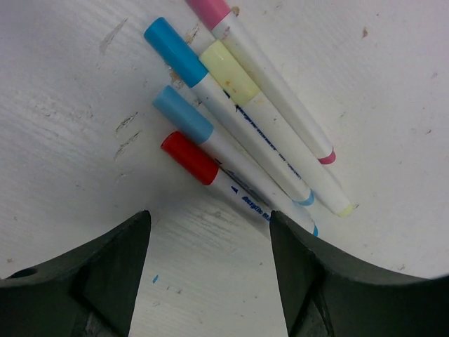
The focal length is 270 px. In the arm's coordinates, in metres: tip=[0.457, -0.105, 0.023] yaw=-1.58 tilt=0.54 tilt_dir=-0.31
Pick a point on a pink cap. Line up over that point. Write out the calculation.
Pink cap: at (211, 10)
Where the gripper would land: (211, 207)
Gap right in the picture ≈ -0.001 m
Gap up in the picture ≈ 0.098 m
Picture right, in the arm's axes = (cos(yaw), sin(yaw)) = (cos(-1.58), sin(-1.58)) = (-0.009, -1.000)
Picture up, in the arm's axes = (-sin(yaw), cos(yaw)) = (1.000, -0.009)
Move = gap right · picture right + gap up · picture up = -0.001 · (-0.009, -1.000) + 0.098 · (1.000, -0.009) = (0.098, 0.000) m
Goal = tip + move = (0.457, -0.105) + (0.098, 0.000) = (0.555, -0.105) m
Length of the move = √(0.098² + 0.000²) = 0.098 m
Lined up to begin with (within 0.02 m)? 0.098 ≥ 0.02, so no
